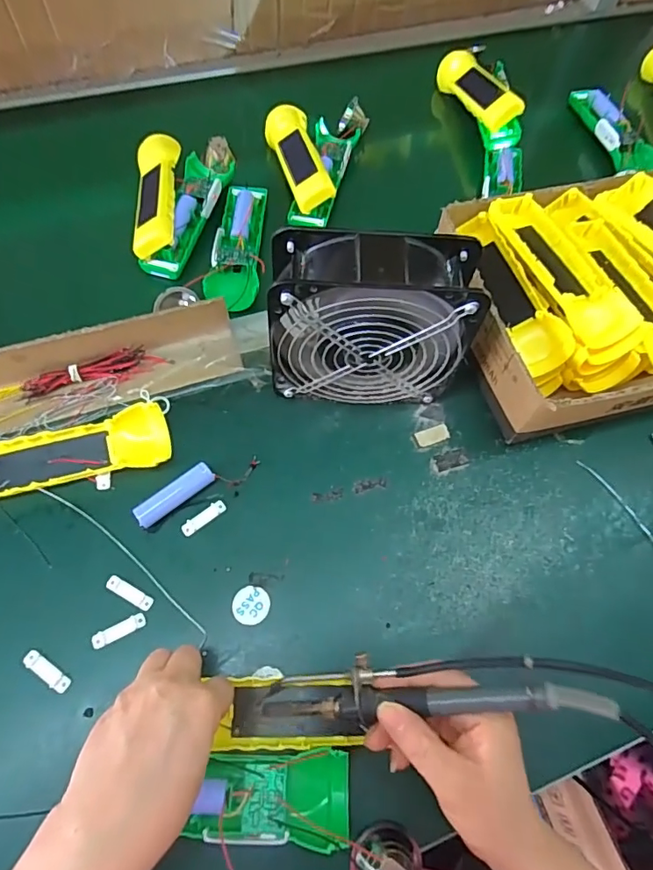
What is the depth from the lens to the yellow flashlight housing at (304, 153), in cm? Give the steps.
Edges: (276, 106), (317, 208)
Real size across the line of sight: about 12.4 cm
Size in pixels = sqrt((317 - 276)^2 + (208 - 106)^2) = 110 px
Focal length: about 510 px
Distance = focal length * real size / size in pixels = 510 * 12.4 / 110 = 57.5 cm
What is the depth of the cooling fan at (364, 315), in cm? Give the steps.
Edges: (267, 304), (489, 304)
Real size across the line of sight: about 17.7 cm
Size in pixels = 489 - 267 = 222 px
Distance = focal length * real size / size in pixels = 510 * 17.7 / 222 = 40.7 cm
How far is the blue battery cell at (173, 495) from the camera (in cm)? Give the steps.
Edges: (137, 522), (211, 470)
Real size across the line of sight: about 7.2 cm
Size in pixels = sqrt((211 - 137)^2 + (522 - 470)^2) = 90 px
Distance = focal length * real size / size in pixels = 510 * 7.2 / 90 = 40.8 cm
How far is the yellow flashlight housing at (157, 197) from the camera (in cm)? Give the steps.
Edges: (156, 133), (150, 259)
Real size across the line of sight: about 13.3 cm
Size in pixels = sqrt((156 - 150)^2 + (259 - 133)^2) = 126 px
Distance = focal length * real size / size in pixels = 510 * 13.3 / 126 = 53.8 cm
